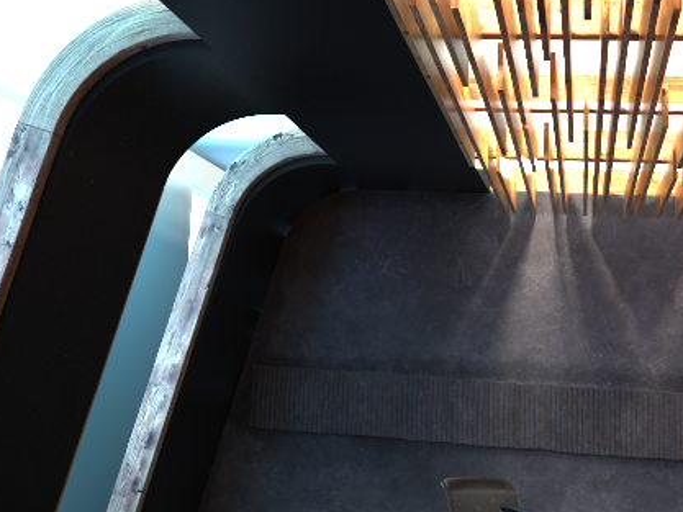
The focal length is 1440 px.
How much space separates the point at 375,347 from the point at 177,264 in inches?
97.1

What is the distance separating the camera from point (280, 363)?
10.9 metres

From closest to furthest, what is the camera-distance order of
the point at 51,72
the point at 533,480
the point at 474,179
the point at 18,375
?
the point at 51,72, the point at 18,375, the point at 474,179, the point at 533,480

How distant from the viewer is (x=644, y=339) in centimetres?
1049

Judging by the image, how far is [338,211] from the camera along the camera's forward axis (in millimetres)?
10901

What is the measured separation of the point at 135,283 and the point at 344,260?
1.70m

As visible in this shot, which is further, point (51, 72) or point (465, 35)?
point (51, 72)

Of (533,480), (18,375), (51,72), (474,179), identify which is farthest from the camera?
(533,480)

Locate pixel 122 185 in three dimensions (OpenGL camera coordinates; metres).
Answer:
(-1.08, 0.34, -7.05)

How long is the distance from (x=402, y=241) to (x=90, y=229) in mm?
4307

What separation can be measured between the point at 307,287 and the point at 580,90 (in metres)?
3.94

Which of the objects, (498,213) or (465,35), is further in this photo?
(498,213)

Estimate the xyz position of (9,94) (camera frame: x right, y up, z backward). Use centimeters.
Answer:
(-206, 99, -878)

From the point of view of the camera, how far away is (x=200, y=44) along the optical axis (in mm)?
6120

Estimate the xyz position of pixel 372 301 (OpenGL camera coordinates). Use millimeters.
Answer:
(219, -321, -10805)

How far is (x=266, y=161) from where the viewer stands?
9.32m

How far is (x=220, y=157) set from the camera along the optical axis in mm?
13112

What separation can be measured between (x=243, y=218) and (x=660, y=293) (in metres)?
3.06

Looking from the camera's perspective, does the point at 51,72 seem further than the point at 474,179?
No

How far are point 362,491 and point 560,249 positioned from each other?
7.32ft

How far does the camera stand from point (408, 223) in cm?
1081

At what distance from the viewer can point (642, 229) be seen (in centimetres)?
1055

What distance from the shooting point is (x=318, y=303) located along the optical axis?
10.9 meters
